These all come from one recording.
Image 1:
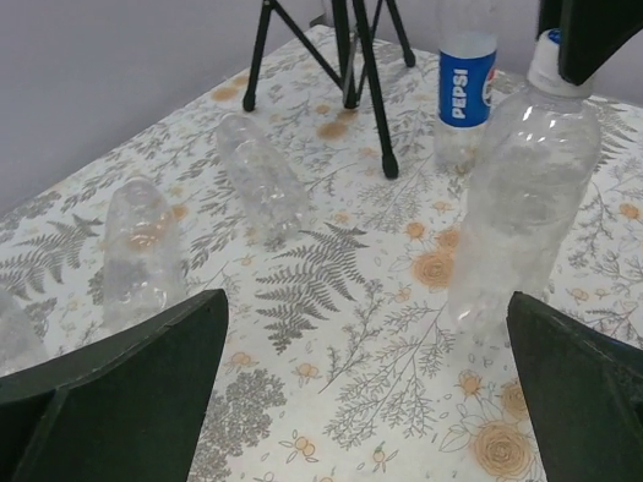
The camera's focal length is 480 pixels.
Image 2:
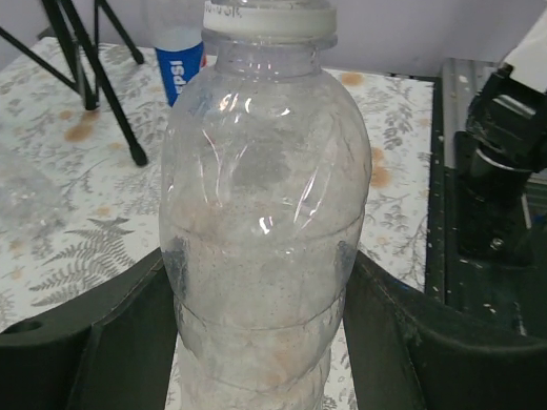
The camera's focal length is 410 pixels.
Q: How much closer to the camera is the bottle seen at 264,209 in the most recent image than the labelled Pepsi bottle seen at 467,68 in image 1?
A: 14.0 inches
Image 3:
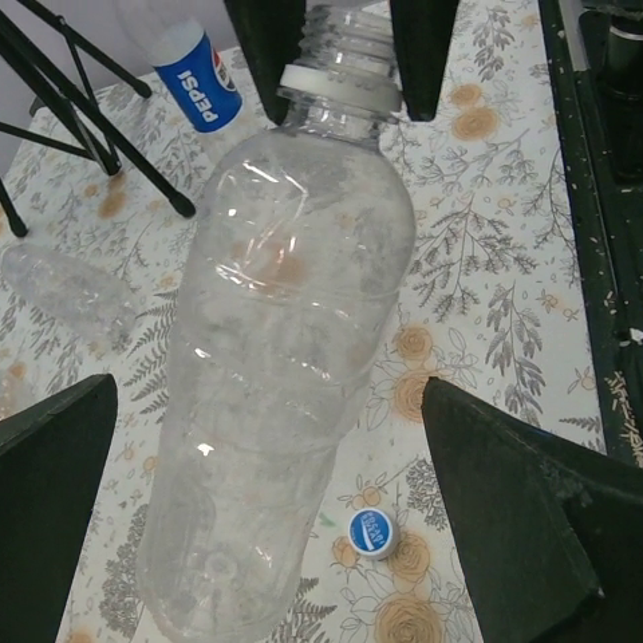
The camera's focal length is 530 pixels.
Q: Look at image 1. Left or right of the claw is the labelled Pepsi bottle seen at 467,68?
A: right
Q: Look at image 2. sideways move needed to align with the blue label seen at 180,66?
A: 3.7 inches left
